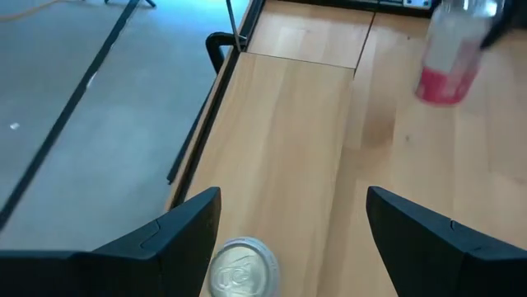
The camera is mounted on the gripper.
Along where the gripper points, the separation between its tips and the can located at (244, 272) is 7.7 centimeters.
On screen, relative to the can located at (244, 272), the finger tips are higher.
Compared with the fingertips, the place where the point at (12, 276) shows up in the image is lower.
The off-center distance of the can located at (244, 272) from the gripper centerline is 2.9 centimeters to the left.
